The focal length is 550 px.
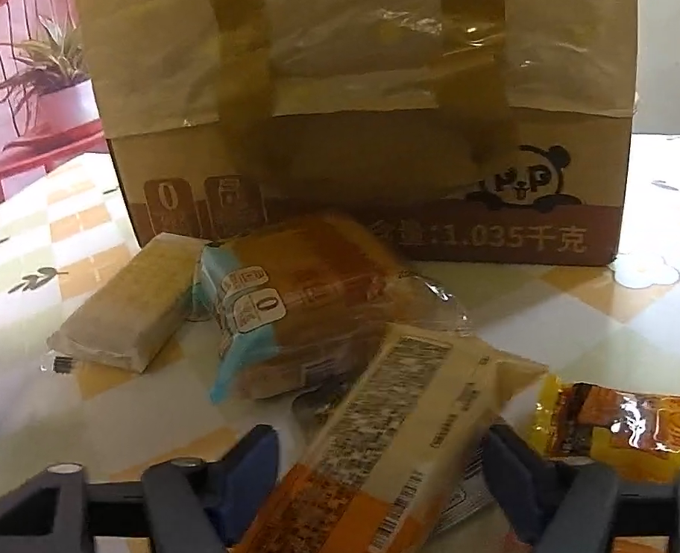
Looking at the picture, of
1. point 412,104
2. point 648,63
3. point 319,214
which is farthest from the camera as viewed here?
point 648,63

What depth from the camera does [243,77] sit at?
0.260m

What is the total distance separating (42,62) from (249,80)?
91.1cm

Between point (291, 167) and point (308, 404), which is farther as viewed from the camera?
point (291, 167)

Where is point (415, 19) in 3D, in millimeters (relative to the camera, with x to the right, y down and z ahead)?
(32, -114, 226)

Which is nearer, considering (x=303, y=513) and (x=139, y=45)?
(x=303, y=513)

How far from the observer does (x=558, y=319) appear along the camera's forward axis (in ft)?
0.781

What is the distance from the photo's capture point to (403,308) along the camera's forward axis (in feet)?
0.711

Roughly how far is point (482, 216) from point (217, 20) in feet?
0.540

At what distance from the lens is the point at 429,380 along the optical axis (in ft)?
0.467

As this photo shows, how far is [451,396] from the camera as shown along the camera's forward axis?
137 mm

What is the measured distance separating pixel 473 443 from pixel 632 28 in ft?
0.626

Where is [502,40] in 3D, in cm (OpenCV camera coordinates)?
(6.9, -10.4, 22.1)

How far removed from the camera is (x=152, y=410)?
0.224 metres

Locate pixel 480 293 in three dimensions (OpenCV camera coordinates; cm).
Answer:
(6.8, 0.8, 26.5)

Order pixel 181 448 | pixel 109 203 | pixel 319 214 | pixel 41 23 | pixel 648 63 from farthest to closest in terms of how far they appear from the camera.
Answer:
pixel 648 63 → pixel 41 23 → pixel 109 203 → pixel 319 214 → pixel 181 448

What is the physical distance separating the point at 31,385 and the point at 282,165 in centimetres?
17.3

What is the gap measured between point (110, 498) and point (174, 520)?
0.058 feet

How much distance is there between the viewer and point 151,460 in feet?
0.652

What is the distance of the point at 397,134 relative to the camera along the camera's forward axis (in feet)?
0.842

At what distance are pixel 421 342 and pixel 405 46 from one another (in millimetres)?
146

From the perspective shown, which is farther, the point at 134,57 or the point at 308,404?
the point at 134,57

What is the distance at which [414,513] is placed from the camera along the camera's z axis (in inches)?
4.54
